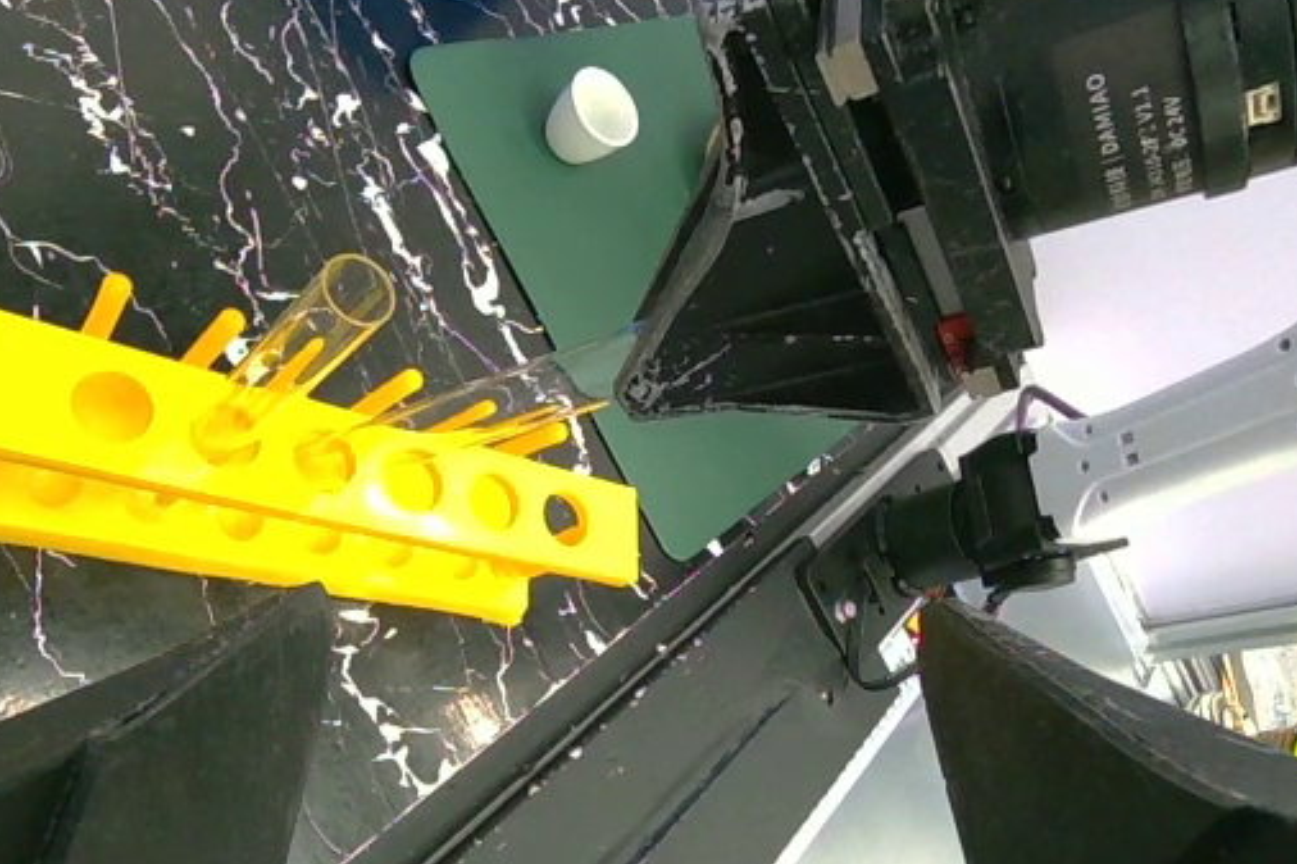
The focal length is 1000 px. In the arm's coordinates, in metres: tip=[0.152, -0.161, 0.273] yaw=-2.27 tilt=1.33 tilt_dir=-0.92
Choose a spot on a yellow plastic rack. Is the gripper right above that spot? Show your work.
Yellow plastic rack: at (55, 442)
Spot straight below the gripper: (123, 758)
Offset right in the picture ≈ -0.055 m
Offset up in the picture ≈ 0.070 m
Picture right, in the arm's axes = (cos(yaw), sin(yaw)) = (cos(-2.27), sin(-2.27)) = (-0.644, -0.765)
Picture up, in the arm's axes = (-sin(yaw), cos(yaw)) = (0.765, -0.644)
Move = offset right * picture right + offset up * picture up = -0.055 * (-0.644, -0.765) + 0.070 * (0.765, -0.644) = (0.089, -0.003) m
Goal = tip + move = (0.152, -0.161) + (0.089, -0.003) = (0.241, -0.164) m
Length of the move = sqrt(0.089^2 + (-0.003)^2) = 0.089 m
Lined up (within 0.02 m)? 0.089 >= 0.02, so no
